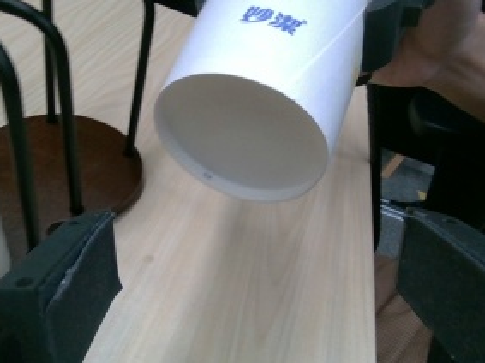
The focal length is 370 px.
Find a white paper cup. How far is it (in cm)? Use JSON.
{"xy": [252, 103], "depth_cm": 9.0}
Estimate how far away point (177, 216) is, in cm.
25.7
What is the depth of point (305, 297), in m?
0.238
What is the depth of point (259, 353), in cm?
20.4
